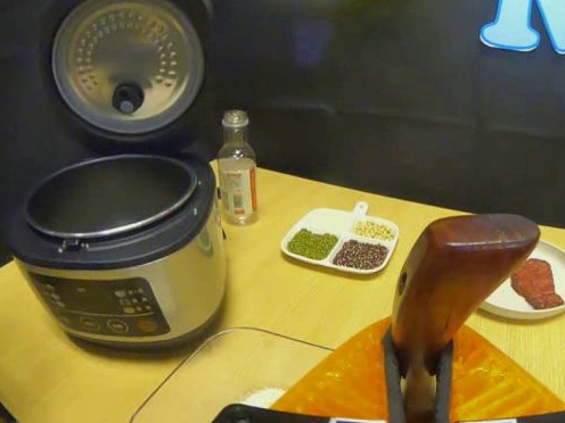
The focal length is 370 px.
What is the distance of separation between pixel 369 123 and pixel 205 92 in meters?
0.419

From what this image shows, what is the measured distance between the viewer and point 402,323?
0.318 feet

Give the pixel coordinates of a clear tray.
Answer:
[190, 387]

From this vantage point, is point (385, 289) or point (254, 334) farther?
point (385, 289)

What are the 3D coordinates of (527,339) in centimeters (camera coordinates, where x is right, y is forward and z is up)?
(26.1, 32.6, -18.3)

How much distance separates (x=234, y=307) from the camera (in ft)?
1.483

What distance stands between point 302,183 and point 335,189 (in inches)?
3.11

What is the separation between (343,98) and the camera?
0.715 meters

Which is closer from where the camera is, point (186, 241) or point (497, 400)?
point (497, 400)

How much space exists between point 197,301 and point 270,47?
624mm

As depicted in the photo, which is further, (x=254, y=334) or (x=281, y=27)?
(x=281, y=27)

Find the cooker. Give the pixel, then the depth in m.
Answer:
[121,251], 0.286 m

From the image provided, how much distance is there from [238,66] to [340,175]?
1.223ft

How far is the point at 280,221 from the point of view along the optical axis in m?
0.652

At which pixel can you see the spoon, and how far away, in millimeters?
(452, 274), 76 millimeters

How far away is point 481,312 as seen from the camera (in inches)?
15.25

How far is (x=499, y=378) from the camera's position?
3.22 inches

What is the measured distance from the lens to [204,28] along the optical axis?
0.343 m

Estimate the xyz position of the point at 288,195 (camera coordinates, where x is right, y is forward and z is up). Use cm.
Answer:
(1.3, 74.8, 3.8)

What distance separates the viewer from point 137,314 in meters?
0.308
